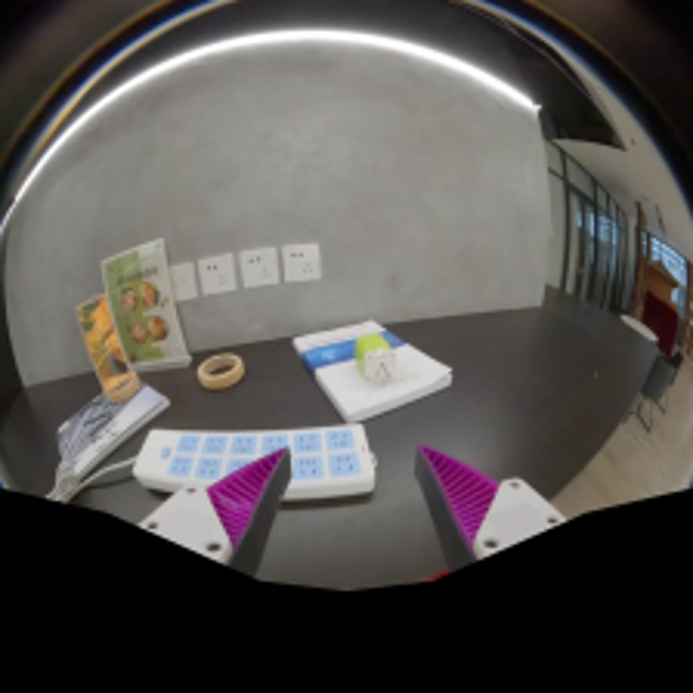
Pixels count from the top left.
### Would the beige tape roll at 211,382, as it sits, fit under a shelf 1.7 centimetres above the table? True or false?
false

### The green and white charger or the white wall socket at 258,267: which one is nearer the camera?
That would be the green and white charger.

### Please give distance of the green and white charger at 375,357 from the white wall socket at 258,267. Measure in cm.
Around 35.6 centimetres, point to point.

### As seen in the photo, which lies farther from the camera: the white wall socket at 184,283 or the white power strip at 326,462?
The white wall socket is deeper.

